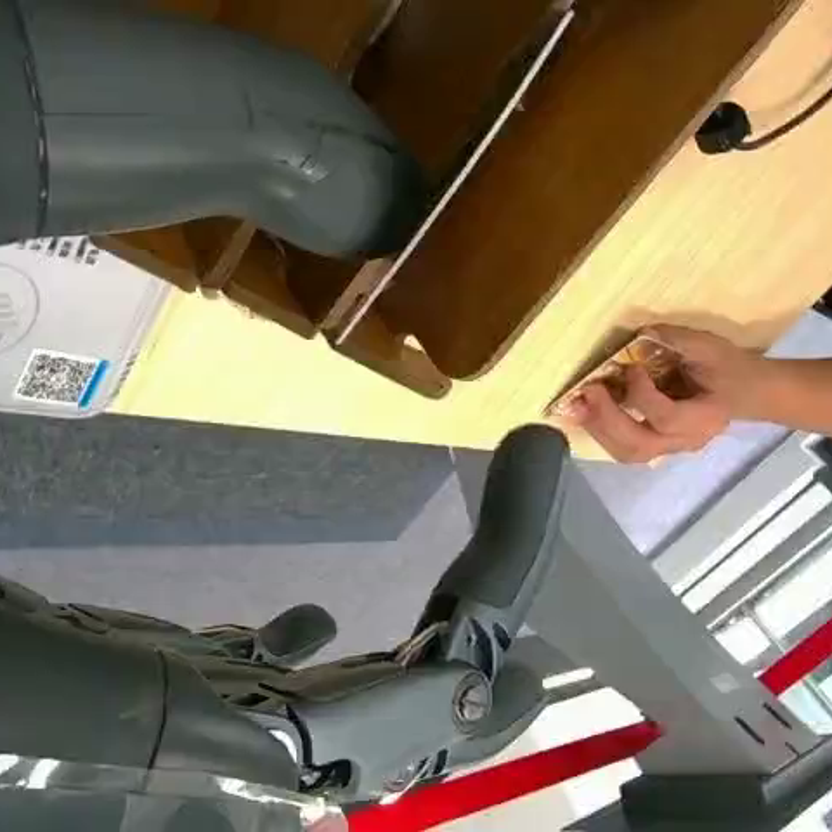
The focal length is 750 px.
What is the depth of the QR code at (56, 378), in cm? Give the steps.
Real size ≈ 2.4 cm
Edge pixels: (23, 372), (96, 385)
Apparent size = √((96 − 23)² + (385 − 372)²) = 74 px
Distance from the camera = focal length × real size / apparent size = 750 × 2.4 / 74 = 24.3 cm
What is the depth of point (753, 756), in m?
1.023
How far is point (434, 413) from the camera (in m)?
0.433
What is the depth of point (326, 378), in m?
0.366
